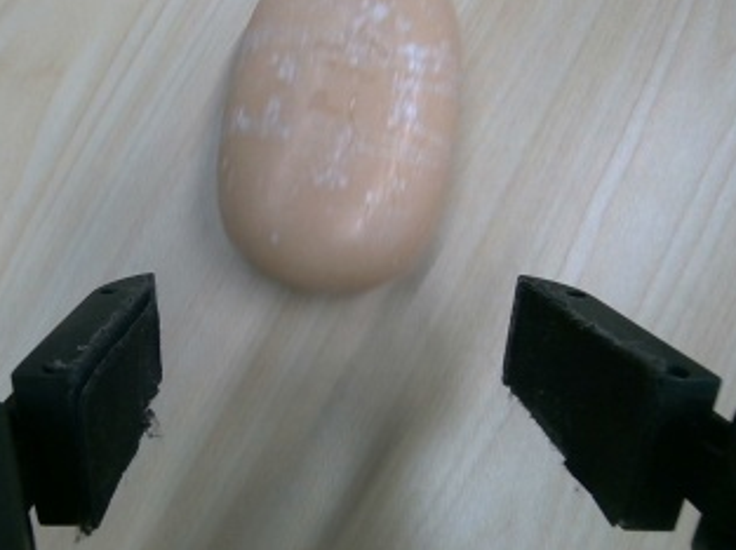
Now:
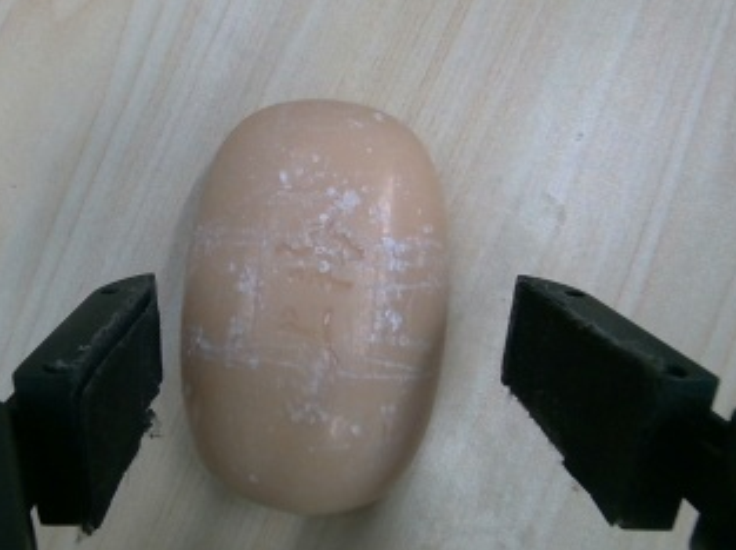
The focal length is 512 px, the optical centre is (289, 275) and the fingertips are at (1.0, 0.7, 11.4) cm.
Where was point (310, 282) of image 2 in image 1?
[340, 72]
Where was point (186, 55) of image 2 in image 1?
out of view
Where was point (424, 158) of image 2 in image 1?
[447, 1]
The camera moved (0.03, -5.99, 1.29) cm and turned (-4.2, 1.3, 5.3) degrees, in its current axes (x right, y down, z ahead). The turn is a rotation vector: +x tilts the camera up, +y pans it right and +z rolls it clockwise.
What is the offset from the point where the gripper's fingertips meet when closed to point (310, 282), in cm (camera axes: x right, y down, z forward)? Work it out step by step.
In image 1: (340, 72)
Lens distortion: small
Corrected for the turn = (340, 72) rotated by (4.2, -1.3, -5.3) degrees = (308, 24)
Shift in y = 24 - 282 = -258 px
Pixels from centre = 24 - 275 = -251 px
Depth = (focal length · move down - pixels from centre · move ahead) / shift = (512 · (-5.99) - (-251) · 1.29) / (-258) = (-3066.88 - (-323.79)) / (-258) = -2743.09 / (-258) = 10.6 cm
Right of the camera = (x - centre x) · depth / focal length = (310 - 289) · 10.6 / 512 = 0.4 cm
Down from the camera = (y - centre y) · depth / focal length = (282 - 275) · 10.6 / 512 = 0.1 cm
From the fingertips = (right, down, depth) - fingertips = (0.4, 0.1, 10.6) - (1.0, 0.7, 11.4) = (-0.6, -0.6, -0.8) cm
Is that point where the fingertips would close? yes
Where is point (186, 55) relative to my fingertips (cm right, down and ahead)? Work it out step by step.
In image 1: out of view, so can't triangulate
Depth ≈ 13.7 cm
Right of the camera = (x - centre x) · depth / focal length = (186 - 289) · 13.7 / 512 = -2.8 cm
Down from the camera = (y - centre y) · depth / focal length = (55 - 275) · 13.7 / 512 = -5.9 cm
From the fingertips = (right, down, depth) - fingertips = (-2.8, -5.9, 13.7) - (1.0, 0.7, 11.4) = (-3.8, -6.6, 2.3) cm
Is that point where the fingertips would close? no
